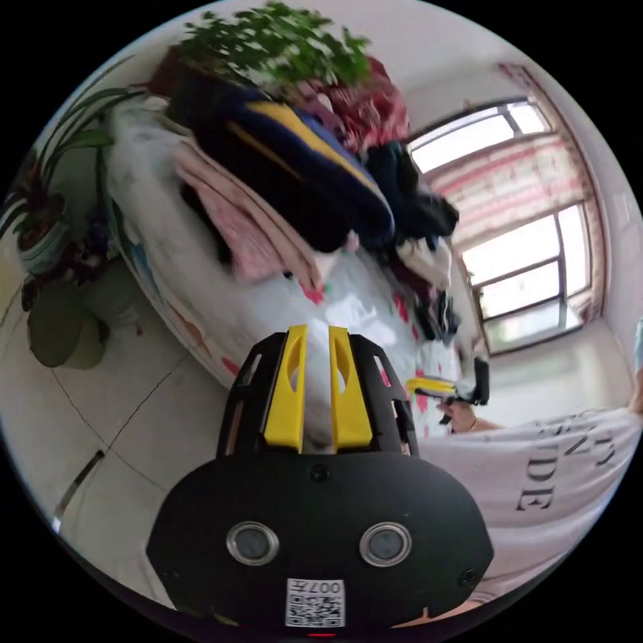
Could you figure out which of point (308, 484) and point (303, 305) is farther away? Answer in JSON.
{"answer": "point (303, 305)"}
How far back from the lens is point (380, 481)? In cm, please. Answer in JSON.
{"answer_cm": 4.3}
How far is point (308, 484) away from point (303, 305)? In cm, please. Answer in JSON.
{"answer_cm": 15.7}
